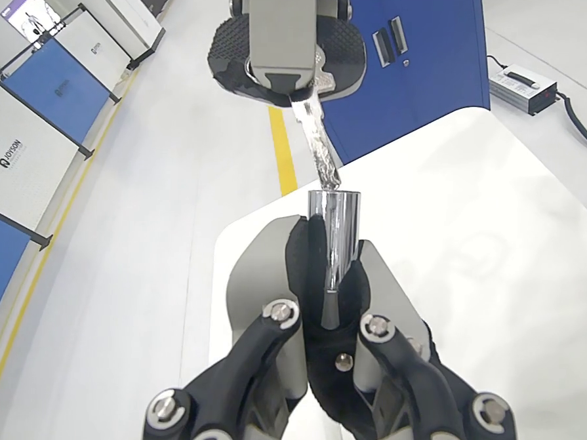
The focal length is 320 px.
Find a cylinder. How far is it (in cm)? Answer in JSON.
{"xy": [338, 209], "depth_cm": 10.8}
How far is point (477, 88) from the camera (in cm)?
114.5
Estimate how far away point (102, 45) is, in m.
4.39
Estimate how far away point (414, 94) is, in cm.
111.4
